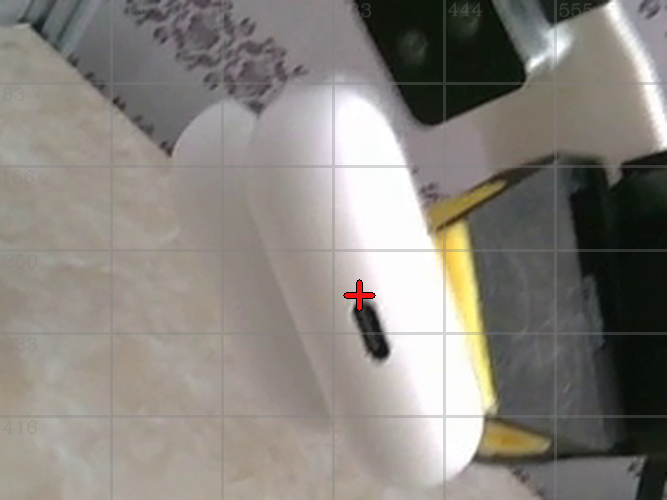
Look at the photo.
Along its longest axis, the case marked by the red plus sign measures 5.5 cm.
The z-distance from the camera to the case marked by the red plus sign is 12.3 cm.
